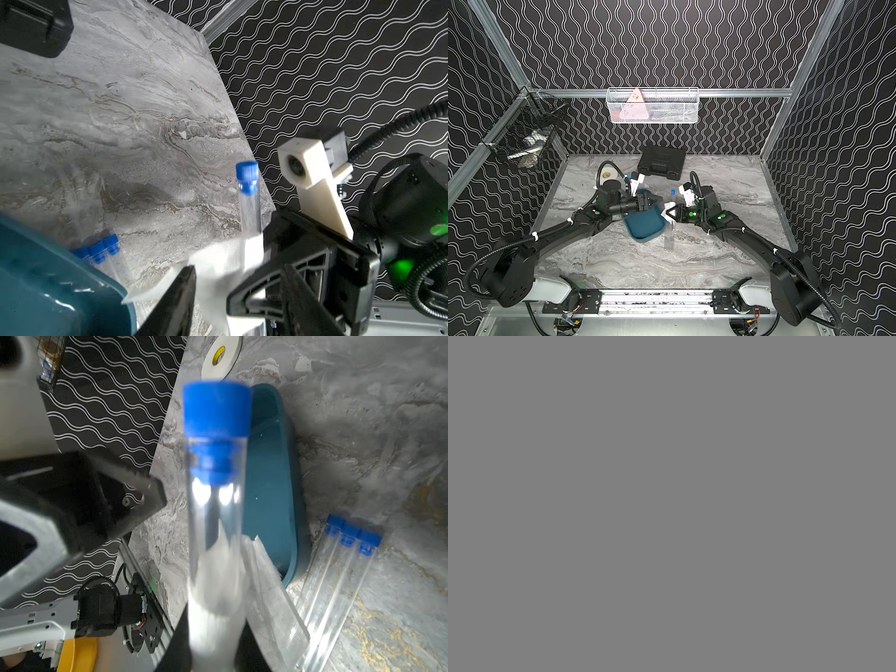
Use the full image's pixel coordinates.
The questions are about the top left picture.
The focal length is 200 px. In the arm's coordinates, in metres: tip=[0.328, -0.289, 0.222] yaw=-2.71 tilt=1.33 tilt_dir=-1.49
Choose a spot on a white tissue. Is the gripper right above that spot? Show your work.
White tissue: pixel (221, 265)
Going straight down, the gripper lands at: (63, 308)
Offset right in the picture ~ 0.029 m
Offset up in the picture ~ 0.017 m
Picture right, in the arm's axes = (cos(yaw), sin(yaw)) = (cos(-2.71), sin(-2.71)) = (-0.908, -0.418)
Picture up, in the arm's axes = (-sin(yaw), cos(yaw)) = (0.418, -0.908)
Move = offset right * picture right + offset up * picture up = 0.029 * (-0.908, -0.418) + 0.017 * (0.418, -0.908) = (-0.019, -0.028) m
New position = tip + move = (0.328, -0.289) + (-0.019, -0.028) = (0.309, -0.317) m
Length of the move = sqrt((-0.019)**2 + (-0.028)**2) = 0.034 m
Lined up (within 0.02 m)? 0.034 >= 0.02, so no
